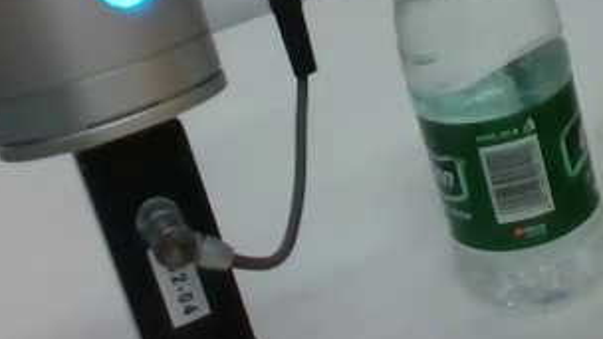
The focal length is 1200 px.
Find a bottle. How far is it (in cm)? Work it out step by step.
Pixel: (482, 50)
Edges: (407, 85), (567, 47)
Apparent span = sqrt((567 - 407)^2 + (85 - 47)^2) = 164 px
Real span ≈ 5.8 cm
Distance from the camera = focal length * real span / apparent span = 1200 * 5.8 / 164 = 42.4 cm
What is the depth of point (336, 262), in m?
0.520
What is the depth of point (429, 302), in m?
0.472
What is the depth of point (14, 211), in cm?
66.5
